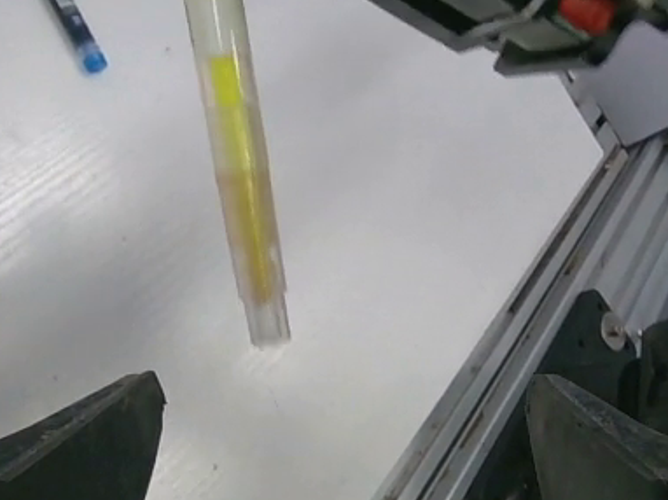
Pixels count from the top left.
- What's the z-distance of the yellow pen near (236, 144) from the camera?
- Roughly 12.0 cm
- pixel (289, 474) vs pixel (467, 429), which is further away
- Pixel (467, 429)
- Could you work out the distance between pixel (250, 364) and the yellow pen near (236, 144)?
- Roughly 22.2 cm
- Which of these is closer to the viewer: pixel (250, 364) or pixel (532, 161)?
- Pixel (250, 364)
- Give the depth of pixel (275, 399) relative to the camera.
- Roughly 33.1 cm
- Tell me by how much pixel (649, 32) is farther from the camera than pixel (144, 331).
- Roughly 25.0 cm
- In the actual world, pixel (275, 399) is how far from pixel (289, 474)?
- Roughly 3.7 cm
